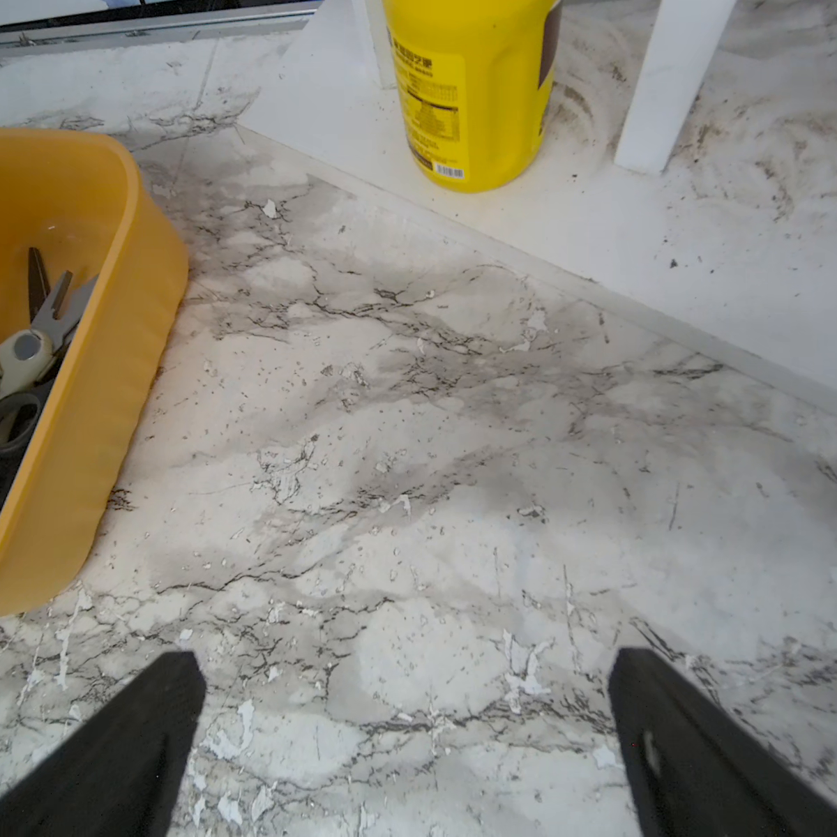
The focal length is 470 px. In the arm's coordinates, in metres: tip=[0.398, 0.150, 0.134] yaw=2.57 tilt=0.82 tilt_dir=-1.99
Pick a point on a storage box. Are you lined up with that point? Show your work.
Storage box: pixel (124, 347)
Spot straight below the gripper: (438, 634)
Error right in the image ≈ -0.154 m
Error up in the image ≈ 0.126 m
Image right, in the arm's axes = (cos(yaw), sin(yaw)) = (cos(2.57), sin(2.57)) = (-0.841, 0.541)
Image up, in the arm's axes = (-sin(yaw), cos(yaw)) = (-0.541, -0.841)
Move = error right × image right + error up × image up = -0.154 × (-0.841, 0.541) + 0.126 × (-0.541, -0.841) = (0.061, -0.189) m
Goal = tip + move = (0.398, 0.150) + (0.061, -0.189) = (0.459, -0.039) m
Length of the move = √(0.061² + (-0.189)²) = 0.199 m
Lined up (within 0.02 m)? 0.199 ≥ 0.02, so no
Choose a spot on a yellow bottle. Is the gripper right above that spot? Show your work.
Yellow bottle: pixel (473, 95)
Spot straight below the gripper: (438, 634)
Error right in the image ≈ 0.027 m
Error up in the image ≈ 0.199 m
Image right, in the arm's axes = (cos(yaw), sin(yaw)) = (cos(2.57), sin(2.57)) = (-0.841, 0.541)
Image up, in the arm's axes = (-sin(yaw), cos(yaw)) = (-0.541, -0.841)
Move = error right × image right + error up × image up = 0.027 × (-0.841, 0.541) + 0.199 × (-0.541, -0.841) = (-0.130, -0.153) m
Goal = tip + move = (0.398, 0.150) + (-0.130, -0.153) = (0.268, -0.003) m
Length of the move = √((-0.130)² + (-0.153)²) = 0.201 m
Lined up (within 0.02 m)? 0.201 ≥ 0.02, so no
